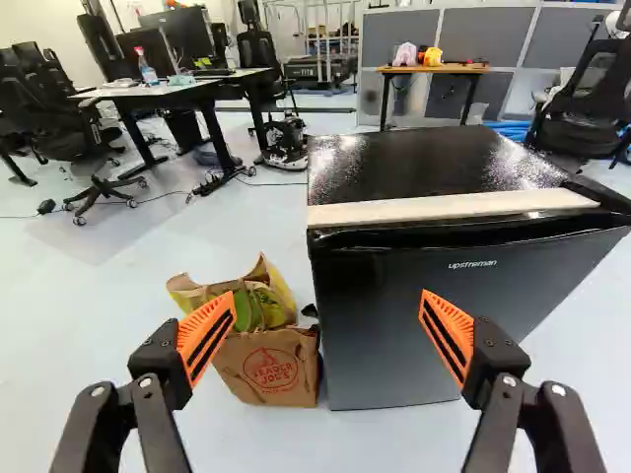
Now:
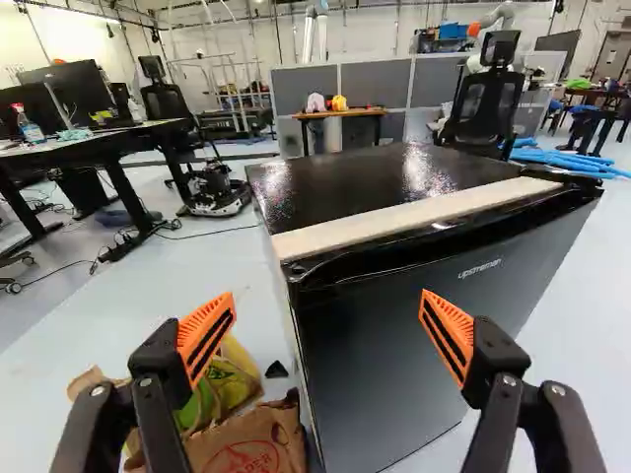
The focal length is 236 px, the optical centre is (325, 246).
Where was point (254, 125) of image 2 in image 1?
[338, 75]
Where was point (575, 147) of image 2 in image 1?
out of view
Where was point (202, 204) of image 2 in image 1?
[276, 156]
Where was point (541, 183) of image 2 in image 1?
[572, 199]
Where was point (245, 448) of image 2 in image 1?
[275, 354]
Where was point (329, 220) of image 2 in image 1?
[349, 201]
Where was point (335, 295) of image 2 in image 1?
[340, 256]
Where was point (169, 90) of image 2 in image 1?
[261, 37]
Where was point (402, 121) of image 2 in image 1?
[506, 84]
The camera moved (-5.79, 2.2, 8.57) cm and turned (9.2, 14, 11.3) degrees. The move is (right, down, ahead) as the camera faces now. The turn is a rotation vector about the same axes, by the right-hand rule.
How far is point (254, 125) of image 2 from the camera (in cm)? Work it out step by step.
Same point in image 1: (338, 75)
Lens distortion: small
Without the rotation = (338, 75) rotated by (-9.2, -14, -11.3) degrees = (253, 129)
Shift in y = 129 - 125 = 4 px, too small to triangulate
Depth ≈ 528.5 cm
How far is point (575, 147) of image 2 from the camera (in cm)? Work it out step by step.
Same point in image 1: out of view, so can't triangulate
Depth ≈ 299.1 cm
